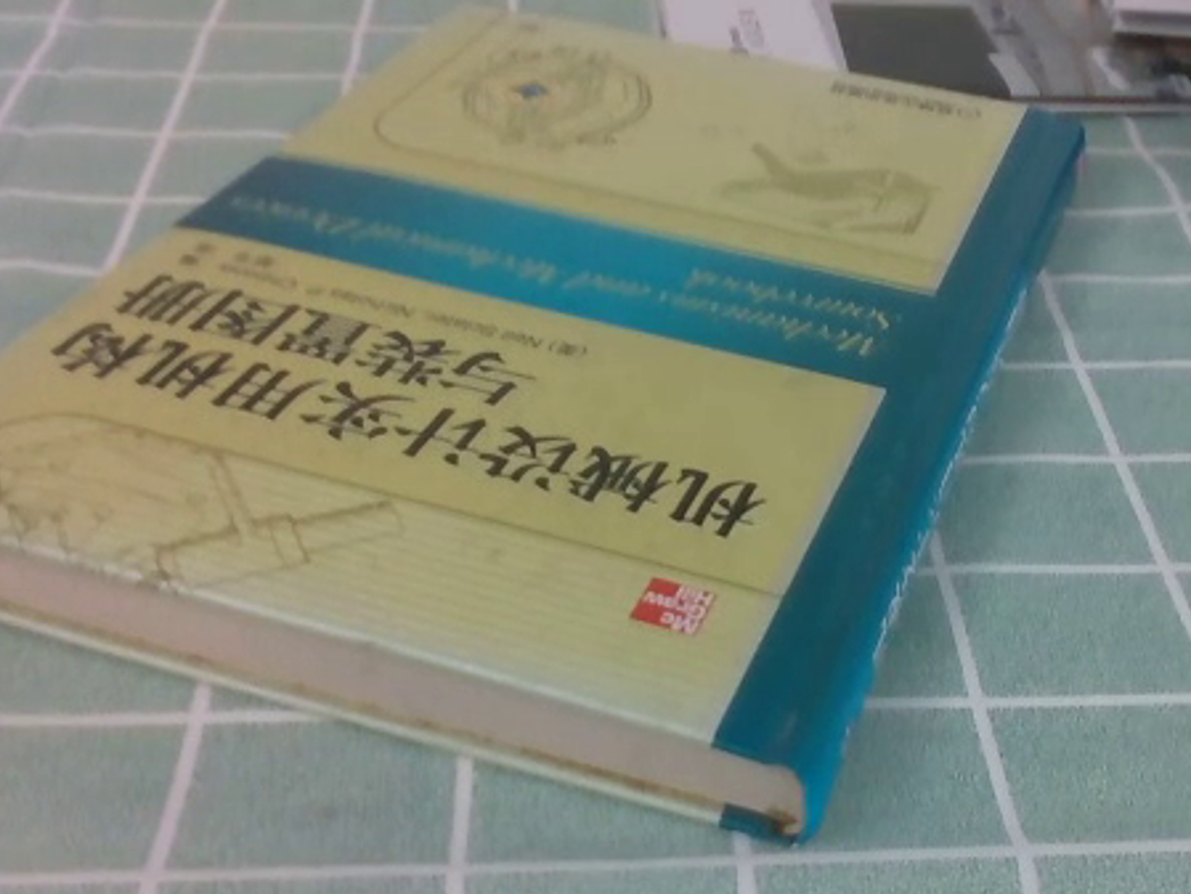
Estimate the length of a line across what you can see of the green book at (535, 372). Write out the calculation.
True span: about 20.2 cm
Endpoints: (129, 259), (942, 485)
Apparent span = sqrt((942 - 129)^2 + (485 - 259)^2) = 844 px
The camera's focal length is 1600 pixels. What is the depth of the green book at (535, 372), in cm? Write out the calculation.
Depth = focal length * true span / apparent span = 1600 * 20.2 / 844 = 38.3 cm
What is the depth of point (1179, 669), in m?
0.335
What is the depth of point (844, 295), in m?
0.398
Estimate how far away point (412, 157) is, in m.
0.438
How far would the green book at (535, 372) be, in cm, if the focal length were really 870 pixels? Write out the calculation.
Depth = focal length * true span / apparent span = 870 * 20.2 / 844 = 20.8 cm
